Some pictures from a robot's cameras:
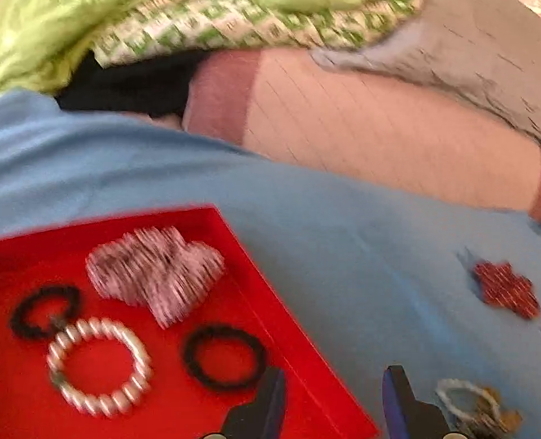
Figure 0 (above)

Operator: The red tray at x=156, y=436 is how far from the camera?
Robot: The red tray at x=156, y=436 sits about 16.0 cm away.
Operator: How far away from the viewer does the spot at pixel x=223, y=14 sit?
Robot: 48.1 cm.
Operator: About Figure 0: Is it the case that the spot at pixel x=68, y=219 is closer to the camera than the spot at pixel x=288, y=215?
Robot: yes
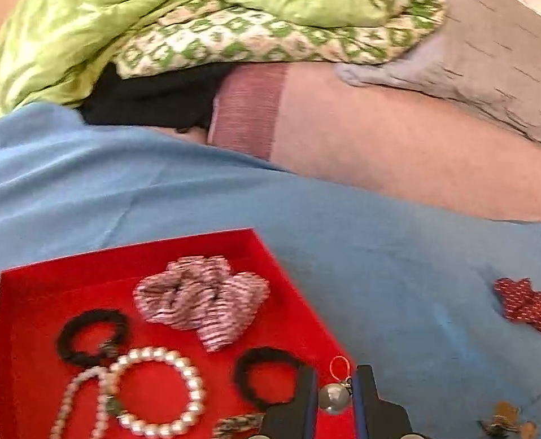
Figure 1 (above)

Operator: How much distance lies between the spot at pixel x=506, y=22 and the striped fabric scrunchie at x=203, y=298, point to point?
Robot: Close to 76.7 cm.
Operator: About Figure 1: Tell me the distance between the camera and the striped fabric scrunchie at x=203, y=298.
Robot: About 24.8 cm from the camera.
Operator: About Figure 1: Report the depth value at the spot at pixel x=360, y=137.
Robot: The spot at pixel x=360, y=137 sits about 55.1 cm away.
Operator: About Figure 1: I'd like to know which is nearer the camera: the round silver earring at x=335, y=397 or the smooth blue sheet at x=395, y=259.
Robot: The round silver earring is closer.
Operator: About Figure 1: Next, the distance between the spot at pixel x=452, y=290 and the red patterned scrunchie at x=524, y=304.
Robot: Roughly 9.9 cm.
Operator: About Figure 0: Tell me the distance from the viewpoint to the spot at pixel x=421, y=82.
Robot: 54.8 cm, roughly.
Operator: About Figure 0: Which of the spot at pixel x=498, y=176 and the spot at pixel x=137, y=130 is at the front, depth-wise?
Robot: The spot at pixel x=137, y=130 sits closer.
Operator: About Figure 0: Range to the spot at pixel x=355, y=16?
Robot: 49.0 cm or so.
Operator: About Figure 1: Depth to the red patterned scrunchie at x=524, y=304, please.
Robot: Approximately 32.7 cm.
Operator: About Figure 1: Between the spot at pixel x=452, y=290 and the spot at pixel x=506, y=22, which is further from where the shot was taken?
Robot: It's the spot at pixel x=506, y=22.
